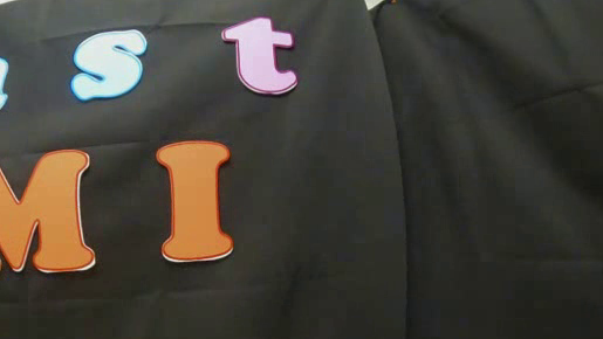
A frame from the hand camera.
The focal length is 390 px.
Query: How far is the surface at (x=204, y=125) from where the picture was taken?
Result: Around 92.3 centimeters
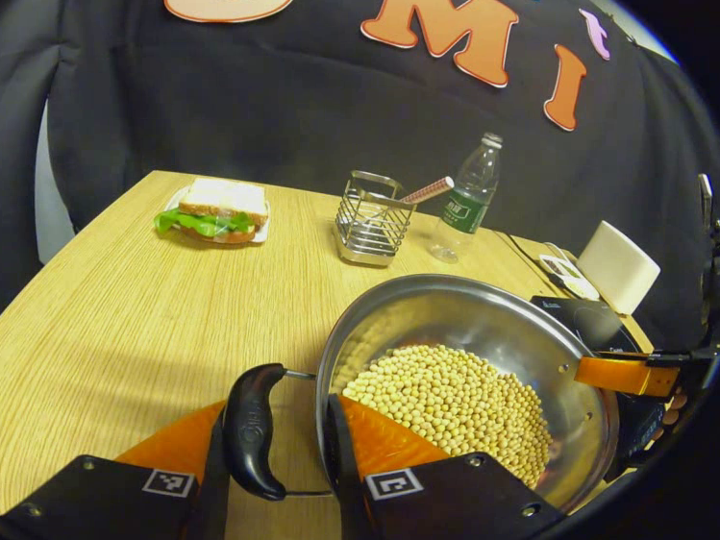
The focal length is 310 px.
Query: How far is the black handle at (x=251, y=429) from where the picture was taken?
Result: Around 9.9 centimeters
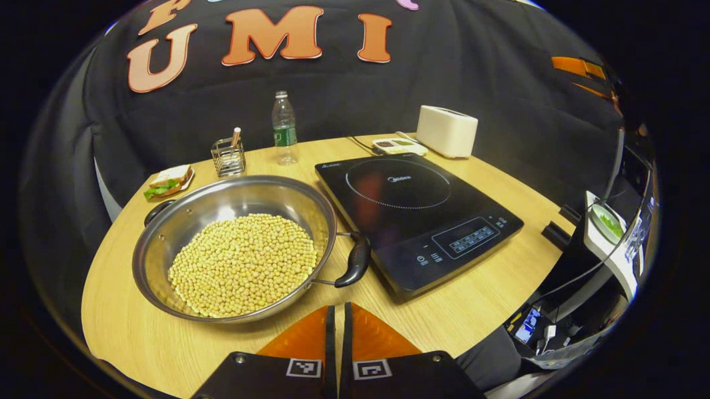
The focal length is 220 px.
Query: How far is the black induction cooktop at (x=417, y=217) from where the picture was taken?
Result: Around 28.8 centimeters
